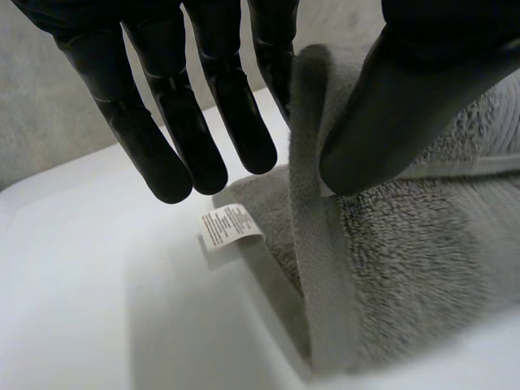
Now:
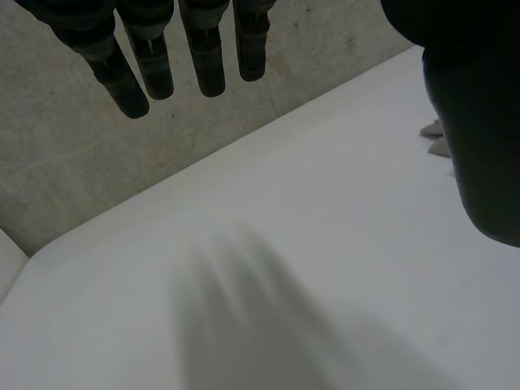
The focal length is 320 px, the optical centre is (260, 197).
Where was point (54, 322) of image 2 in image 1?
[28, 254]
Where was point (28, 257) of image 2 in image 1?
out of view
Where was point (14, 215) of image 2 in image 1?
out of view
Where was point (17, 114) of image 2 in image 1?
out of view
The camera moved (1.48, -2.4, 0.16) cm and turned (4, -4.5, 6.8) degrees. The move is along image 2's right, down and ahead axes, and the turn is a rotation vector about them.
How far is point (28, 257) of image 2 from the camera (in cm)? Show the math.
Match in image 1: out of view, so can't triangulate
Depth by eye ≈ 58.7 cm
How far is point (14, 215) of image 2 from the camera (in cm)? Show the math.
Match in image 1: out of view, so can't triangulate
Depth by eye ≈ 56.0 cm
